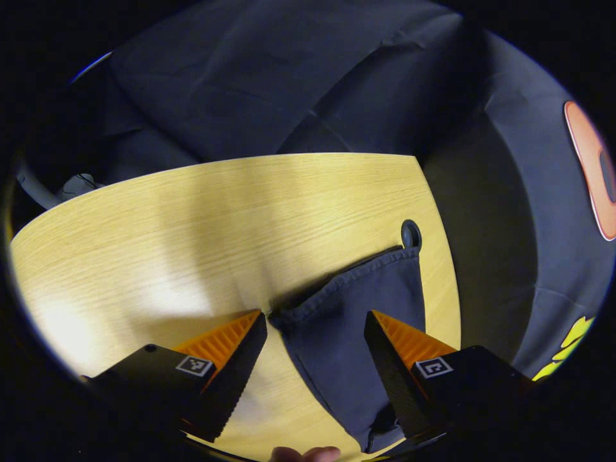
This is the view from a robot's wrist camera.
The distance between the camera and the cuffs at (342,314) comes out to 186mm.
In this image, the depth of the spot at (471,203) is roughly 262mm.
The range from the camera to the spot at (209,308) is 142mm.
